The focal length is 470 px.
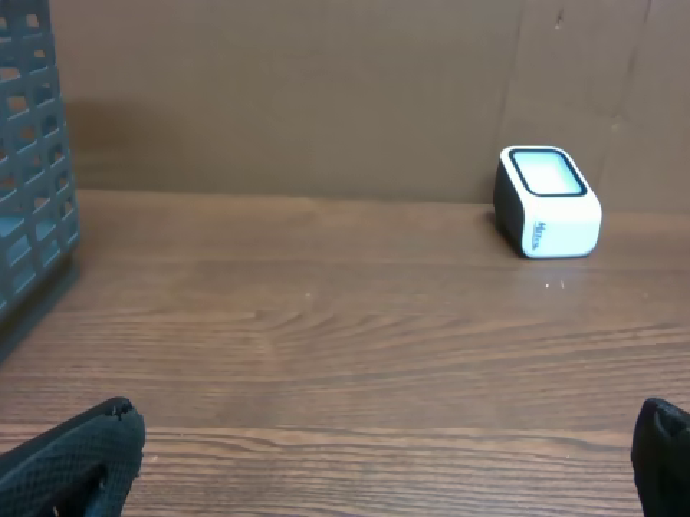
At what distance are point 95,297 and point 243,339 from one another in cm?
14.5

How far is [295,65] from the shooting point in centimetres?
56.4

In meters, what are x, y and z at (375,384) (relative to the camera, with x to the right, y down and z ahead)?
(0.022, 0.088, 0.325)

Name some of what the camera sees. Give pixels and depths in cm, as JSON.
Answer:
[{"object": "scanner", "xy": [548, 203], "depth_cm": 46.4}]

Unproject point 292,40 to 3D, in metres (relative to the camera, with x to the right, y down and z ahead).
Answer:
(-0.061, -0.255, 0.550)

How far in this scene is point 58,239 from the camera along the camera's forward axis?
0.385 meters

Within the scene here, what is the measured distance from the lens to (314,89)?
575 mm

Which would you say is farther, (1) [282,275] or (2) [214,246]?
(2) [214,246]

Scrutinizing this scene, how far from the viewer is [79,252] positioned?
481mm

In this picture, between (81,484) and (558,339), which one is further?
(558,339)

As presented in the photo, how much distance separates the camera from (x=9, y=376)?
0.334m

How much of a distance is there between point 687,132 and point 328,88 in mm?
464

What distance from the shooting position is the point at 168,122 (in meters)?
0.609

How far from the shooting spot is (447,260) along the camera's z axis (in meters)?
0.469

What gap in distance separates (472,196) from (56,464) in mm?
606

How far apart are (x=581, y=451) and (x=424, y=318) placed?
154 millimetres

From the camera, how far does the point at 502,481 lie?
258mm

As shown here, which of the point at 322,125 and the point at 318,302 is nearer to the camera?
the point at 318,302
